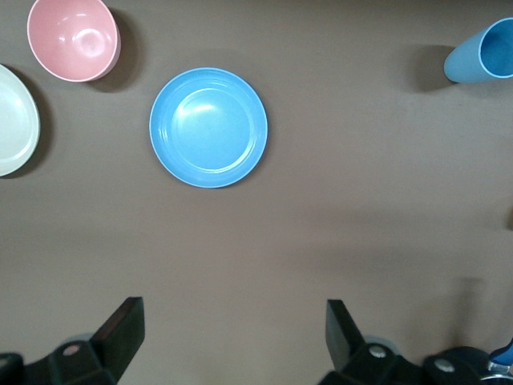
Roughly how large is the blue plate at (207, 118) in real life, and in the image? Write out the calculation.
Real size: about 19.9 cm
Edge pixels: (208, 68), (208, 187)
Size in pixels = 187 - 68 = 119 px
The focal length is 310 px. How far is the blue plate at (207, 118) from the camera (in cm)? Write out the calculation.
Distance = focal length * real size / size in pixels = 310 * 19.9 / 119 = 51.8 cm
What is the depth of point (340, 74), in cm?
52.7
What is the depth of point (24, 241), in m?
0.577
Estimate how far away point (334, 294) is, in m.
0.595
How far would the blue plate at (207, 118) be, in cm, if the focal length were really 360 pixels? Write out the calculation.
Distance = focal length * real size / size in pixels = 360 * 19.9 / 119 = 60.2 cm
